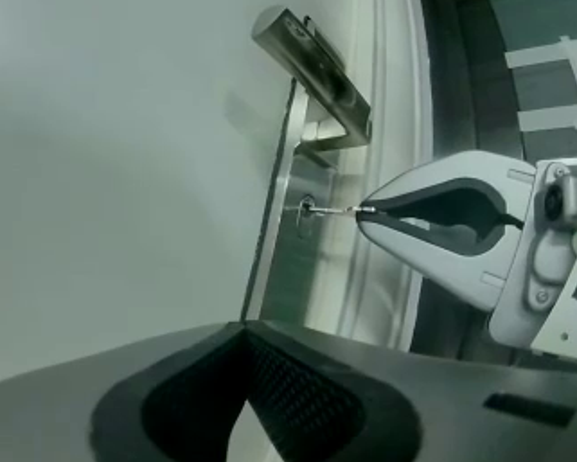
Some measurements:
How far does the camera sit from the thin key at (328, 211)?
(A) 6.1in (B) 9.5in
(B)
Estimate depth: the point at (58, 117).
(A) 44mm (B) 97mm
(B)
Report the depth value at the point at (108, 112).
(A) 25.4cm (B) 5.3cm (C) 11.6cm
(C)
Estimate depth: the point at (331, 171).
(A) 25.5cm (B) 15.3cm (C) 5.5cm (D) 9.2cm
(A)
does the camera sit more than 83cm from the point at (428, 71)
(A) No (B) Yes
(A)
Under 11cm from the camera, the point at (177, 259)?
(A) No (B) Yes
(A)
